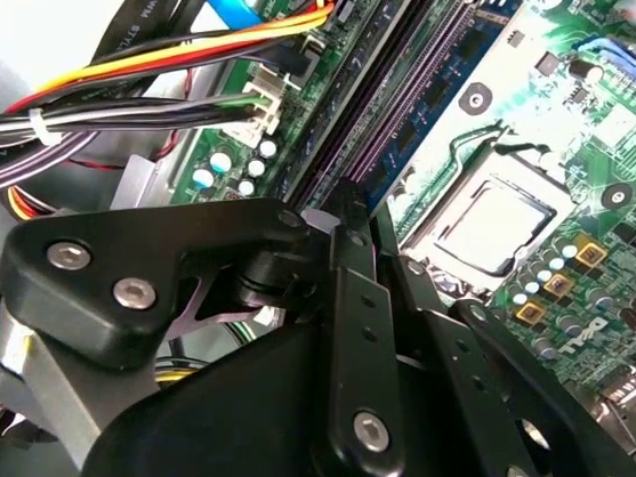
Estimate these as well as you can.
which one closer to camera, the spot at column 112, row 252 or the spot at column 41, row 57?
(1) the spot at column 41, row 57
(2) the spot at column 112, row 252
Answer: (2)
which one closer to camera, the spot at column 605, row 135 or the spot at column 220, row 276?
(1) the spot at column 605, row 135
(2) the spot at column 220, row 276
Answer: (2)
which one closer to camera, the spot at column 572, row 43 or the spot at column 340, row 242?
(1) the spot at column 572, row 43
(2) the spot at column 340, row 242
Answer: (2)
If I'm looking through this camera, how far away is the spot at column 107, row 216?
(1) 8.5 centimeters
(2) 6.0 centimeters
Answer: (1)
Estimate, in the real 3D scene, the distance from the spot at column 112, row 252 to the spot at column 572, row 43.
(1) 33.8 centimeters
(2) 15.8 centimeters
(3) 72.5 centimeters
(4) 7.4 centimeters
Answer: (2)
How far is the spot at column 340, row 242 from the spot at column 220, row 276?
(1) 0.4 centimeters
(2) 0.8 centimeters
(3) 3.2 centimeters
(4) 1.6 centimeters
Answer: (3)
